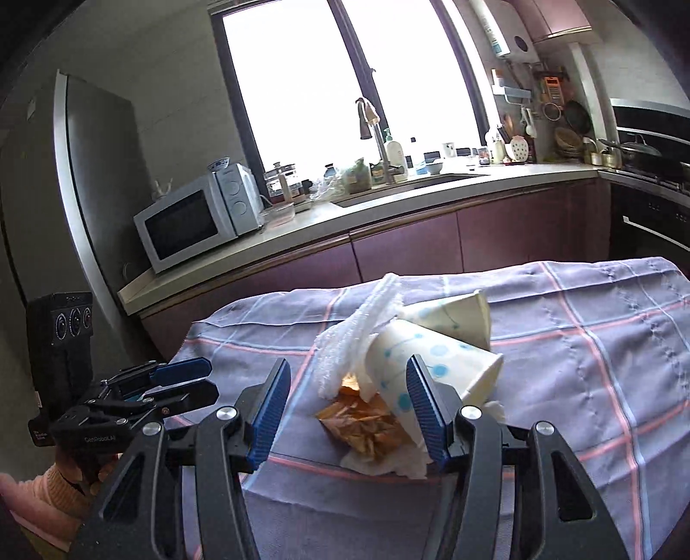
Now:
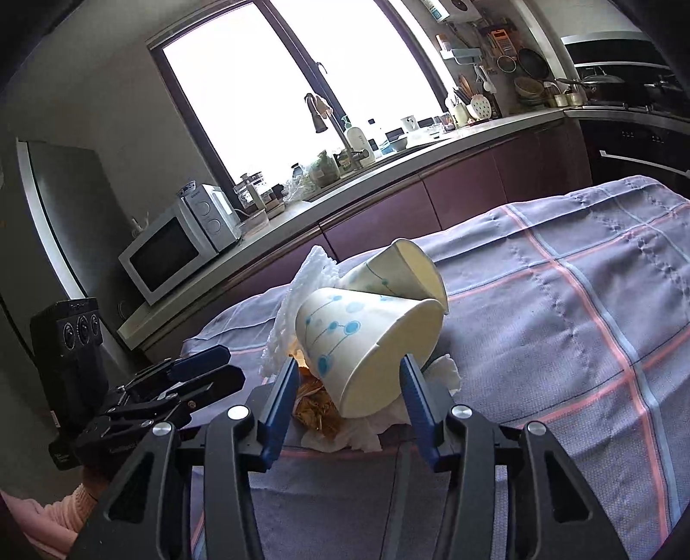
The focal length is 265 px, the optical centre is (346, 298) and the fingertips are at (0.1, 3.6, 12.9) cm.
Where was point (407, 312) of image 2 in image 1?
[490, 366]
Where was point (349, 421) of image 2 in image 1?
[404, 450]
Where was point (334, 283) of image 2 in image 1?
[401, 313]
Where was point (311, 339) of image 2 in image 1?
[391, 372]
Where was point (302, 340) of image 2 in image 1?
[376, 370]
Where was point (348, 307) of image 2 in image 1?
[433, 349]
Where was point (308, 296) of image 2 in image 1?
[384, 325]
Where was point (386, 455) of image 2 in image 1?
[428, 483]
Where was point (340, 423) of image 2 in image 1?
[388, 449]
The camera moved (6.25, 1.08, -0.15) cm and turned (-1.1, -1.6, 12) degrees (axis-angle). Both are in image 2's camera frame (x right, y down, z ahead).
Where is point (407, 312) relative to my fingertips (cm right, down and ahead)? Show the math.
Same point in image 1: (490, 366)
Lens distortion: too large to triangulate
Depth by eye ≈ 13.5 cm
Right of the camera = (x − centre x) × depth ÷ focal length = (407 − 346) × 13.5 ÷ 265 = 3.1 cm
Down from the camera = (y − centre y) × depth ÷ focal length = (312 − 298) × 13.5 ÷ 265 = 0.7 cm
From the fingertips = (right, down, depth) − fingertips = (3.1, 0.7, 13.5) − (0.1, 3.6, 12.9) = (3.0, -2.9, 0.6) cm
Between the fingers? no
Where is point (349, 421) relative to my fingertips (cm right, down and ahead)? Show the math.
Same point in image 1: (404, 450)
Lens distortion: too large to triangulate
Depth by eye ≈ 16.0 cm
Right of the camera ≈ 0.1 cm
Down from the camera ≈ 8.1 cm
From the fingertips = (right, down, depth) − fingertips = (0.1, 8.1, 16.0) − (0.1, 3.6, 12.9) = (0.0, 4.5, 3.1) cm
Between the fingers? no
